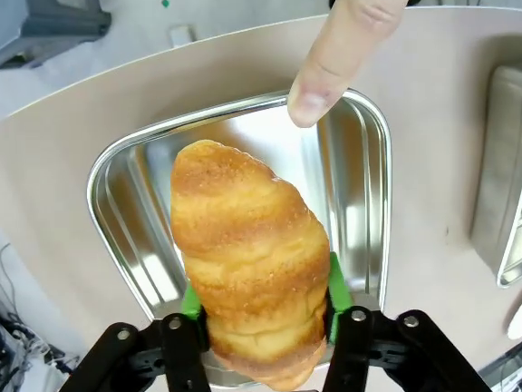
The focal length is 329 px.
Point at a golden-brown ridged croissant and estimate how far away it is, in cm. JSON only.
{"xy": [246, 252], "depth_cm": 10.4}
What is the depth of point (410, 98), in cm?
17.7
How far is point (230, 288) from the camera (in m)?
0.10
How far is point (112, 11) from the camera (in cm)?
84.9
